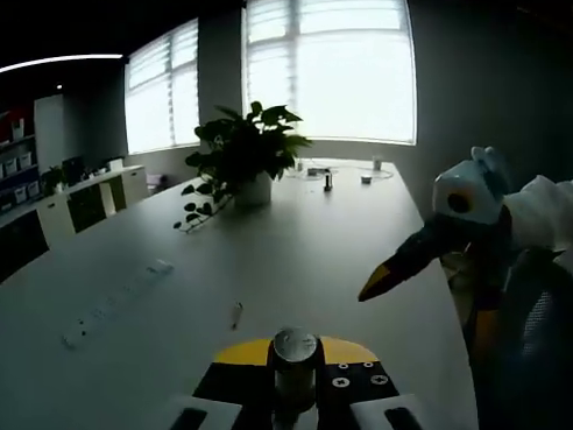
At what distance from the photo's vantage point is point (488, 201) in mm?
189

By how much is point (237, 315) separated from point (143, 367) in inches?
6.68

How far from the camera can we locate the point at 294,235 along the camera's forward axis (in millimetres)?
622

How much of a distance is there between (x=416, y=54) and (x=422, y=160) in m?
1.032

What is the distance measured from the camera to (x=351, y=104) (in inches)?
83.17

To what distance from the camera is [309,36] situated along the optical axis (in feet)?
6.545

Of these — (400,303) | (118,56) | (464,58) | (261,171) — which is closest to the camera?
(400,303)

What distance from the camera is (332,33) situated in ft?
6.252

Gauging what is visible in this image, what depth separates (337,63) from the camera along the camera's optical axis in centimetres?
201.1

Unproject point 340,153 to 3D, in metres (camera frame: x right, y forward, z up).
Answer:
(0.518, 2.289, 0.599)

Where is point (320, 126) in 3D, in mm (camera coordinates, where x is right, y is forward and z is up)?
(332, 2292, 869)

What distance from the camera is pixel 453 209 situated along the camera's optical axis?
0.220 metres

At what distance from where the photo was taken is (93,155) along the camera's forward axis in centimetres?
382.7

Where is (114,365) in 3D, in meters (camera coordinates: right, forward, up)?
(-0.248, 0.238, -0.208)

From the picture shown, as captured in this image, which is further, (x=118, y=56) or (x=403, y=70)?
(x=118, y=56)

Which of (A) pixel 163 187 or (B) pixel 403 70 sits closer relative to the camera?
(B) pixel 403 70

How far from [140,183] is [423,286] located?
321.4cm

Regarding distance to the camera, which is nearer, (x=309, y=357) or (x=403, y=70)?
(x=309, y=357)

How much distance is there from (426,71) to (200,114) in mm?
2489

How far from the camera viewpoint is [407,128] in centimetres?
198.8

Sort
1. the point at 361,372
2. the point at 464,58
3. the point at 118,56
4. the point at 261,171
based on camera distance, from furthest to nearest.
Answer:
the point at 118,56 → the point at 464,58 → the point at 261,171 → the point at 361,372

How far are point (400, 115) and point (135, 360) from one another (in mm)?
2405

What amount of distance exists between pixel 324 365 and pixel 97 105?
549.9 centimetres
